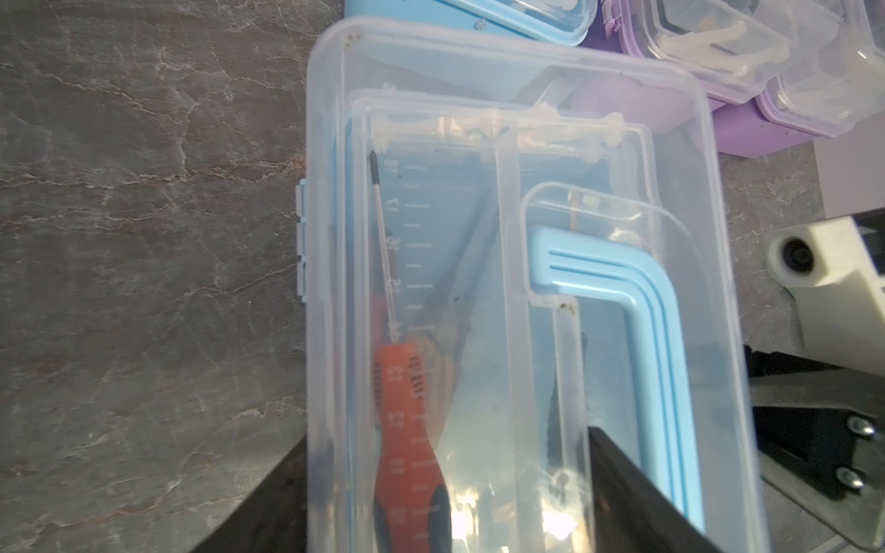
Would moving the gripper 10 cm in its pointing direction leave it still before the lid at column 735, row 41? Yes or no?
Yes

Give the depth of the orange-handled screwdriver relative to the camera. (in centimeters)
8.0 cm

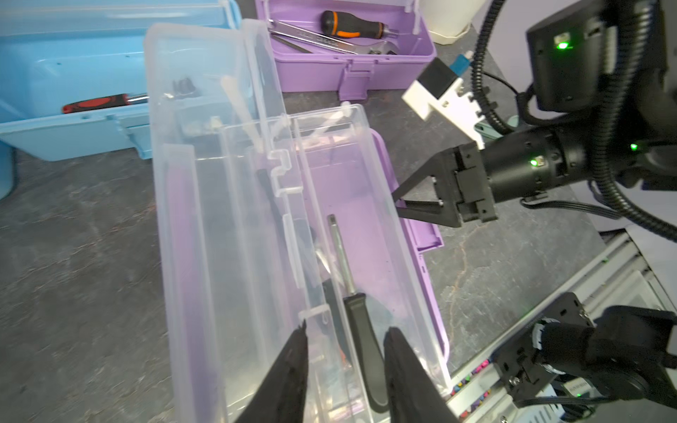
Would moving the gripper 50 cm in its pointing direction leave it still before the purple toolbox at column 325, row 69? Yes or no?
No

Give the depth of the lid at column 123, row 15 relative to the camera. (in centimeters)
29.4 cm

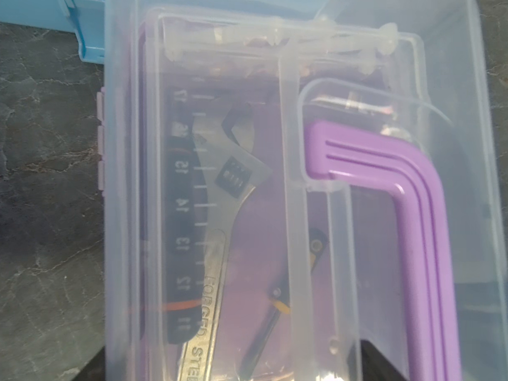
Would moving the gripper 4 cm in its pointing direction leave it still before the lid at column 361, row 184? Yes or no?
No

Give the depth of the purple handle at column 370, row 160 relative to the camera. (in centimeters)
8.5 cm

